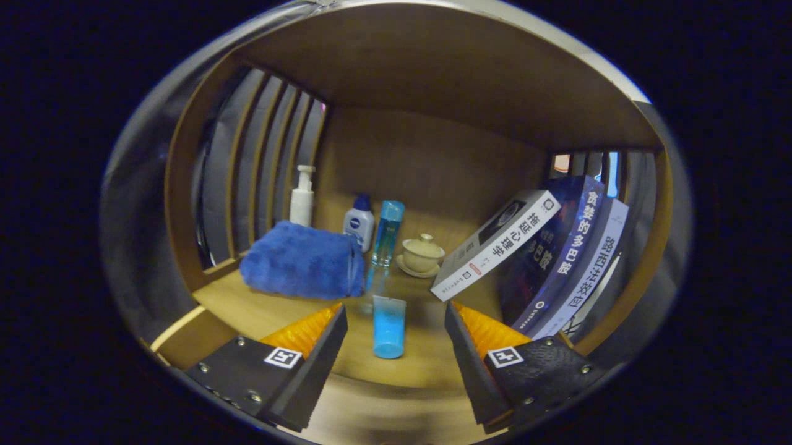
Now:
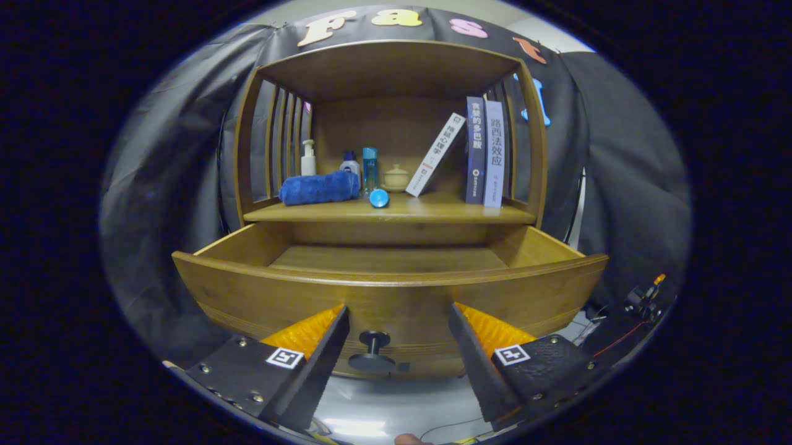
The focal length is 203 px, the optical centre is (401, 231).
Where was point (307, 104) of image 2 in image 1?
[318, 104]
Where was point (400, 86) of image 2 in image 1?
[466, 109]
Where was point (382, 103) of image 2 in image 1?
[431, 126]
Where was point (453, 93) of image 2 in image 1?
[535, 138]
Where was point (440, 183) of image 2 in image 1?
hidden
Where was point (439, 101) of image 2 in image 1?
[510, 143]
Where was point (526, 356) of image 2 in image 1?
on the gripper
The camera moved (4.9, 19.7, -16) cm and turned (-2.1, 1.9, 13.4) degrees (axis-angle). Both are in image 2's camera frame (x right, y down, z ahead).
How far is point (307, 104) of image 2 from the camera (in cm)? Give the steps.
In image 1: (318, 104)
Lens distortion: too large to triangulate
Depth by eye ≈ 50.1 cm
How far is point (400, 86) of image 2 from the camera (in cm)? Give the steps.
In image 1: (466, 109)
Lens distortion: too large to triangulate
Depth by eye ≈ 44.4 cm
